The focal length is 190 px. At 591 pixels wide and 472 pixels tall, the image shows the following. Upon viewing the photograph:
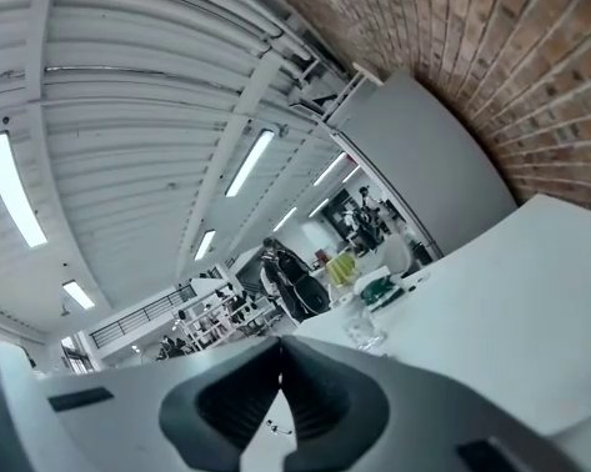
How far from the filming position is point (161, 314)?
3.845 metres

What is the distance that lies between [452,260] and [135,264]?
447.5 centimetres

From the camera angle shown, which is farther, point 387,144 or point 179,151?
point 179,151

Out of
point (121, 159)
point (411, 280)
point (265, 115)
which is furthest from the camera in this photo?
point (265, 115)

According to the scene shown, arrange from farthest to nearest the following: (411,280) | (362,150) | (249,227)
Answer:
1. (249,227)
2. (362,150)
3. (411,280)

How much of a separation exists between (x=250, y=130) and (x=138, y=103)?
1553mm

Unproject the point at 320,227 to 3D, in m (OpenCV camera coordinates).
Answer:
(0.668, -0.216, 5.023)

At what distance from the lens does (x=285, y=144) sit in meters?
3.342

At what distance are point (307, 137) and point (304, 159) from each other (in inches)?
24.45

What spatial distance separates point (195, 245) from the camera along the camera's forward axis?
3866 millimetres

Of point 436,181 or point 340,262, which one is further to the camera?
point 340,262

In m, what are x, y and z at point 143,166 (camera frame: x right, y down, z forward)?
(-1.712, -0.808, 1.694)

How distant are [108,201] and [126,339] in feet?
12.683

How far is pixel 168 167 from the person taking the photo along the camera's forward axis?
1.988m

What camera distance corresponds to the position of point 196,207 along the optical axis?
2.990 m

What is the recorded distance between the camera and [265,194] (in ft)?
13.998

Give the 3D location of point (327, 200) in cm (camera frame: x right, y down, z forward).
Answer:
(85.5, -93.2, 489.8)

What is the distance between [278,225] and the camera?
187.84 inches

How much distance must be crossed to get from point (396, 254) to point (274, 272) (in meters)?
1.295

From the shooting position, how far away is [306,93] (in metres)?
1.990

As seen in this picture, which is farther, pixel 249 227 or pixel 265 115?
pixel 249 227

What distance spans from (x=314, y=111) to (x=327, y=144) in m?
1.656

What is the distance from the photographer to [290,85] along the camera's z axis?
217.0 cm
